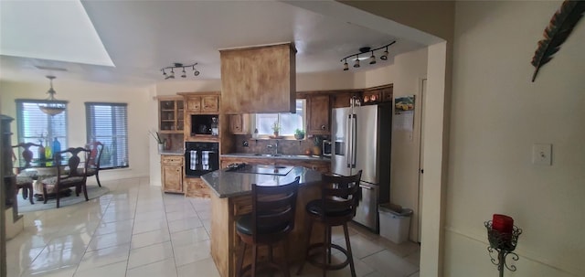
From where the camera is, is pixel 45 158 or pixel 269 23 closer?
pixel 269 23

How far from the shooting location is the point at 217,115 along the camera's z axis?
542 cm

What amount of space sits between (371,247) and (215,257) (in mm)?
1875

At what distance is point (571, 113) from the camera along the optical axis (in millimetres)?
1335

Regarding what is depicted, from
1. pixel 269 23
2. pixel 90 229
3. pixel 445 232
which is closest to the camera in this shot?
pixel 445 232

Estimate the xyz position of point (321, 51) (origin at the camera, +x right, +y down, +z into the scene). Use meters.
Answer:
(0.39, -1.17, 3.41)

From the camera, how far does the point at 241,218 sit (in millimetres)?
2227

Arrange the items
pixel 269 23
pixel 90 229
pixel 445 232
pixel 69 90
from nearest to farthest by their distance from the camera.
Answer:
pixel 445 232, pixel 269 23, pixel 90 229, pixel 69 90

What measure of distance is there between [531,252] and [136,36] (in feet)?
13.1

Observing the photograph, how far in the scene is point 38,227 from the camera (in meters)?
3.73

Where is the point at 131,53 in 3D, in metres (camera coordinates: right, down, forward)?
(-2.30, -1.21, 3.60)

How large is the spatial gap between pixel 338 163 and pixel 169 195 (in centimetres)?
377

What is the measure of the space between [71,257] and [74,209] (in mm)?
2074

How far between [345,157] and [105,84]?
635 cm

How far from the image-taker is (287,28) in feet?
8.64

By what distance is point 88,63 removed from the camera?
13.6 ft

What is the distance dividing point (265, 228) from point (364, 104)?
9.89 ft

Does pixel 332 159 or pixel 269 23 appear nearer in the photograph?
pixel 269 23

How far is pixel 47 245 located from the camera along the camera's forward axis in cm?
318

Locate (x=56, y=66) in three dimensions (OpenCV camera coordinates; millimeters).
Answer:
(-4049, -1237, 4332)

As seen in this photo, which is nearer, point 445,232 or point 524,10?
point 524,10

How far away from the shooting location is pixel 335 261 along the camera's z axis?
2.80 metres

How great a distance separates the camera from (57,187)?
4.67 m
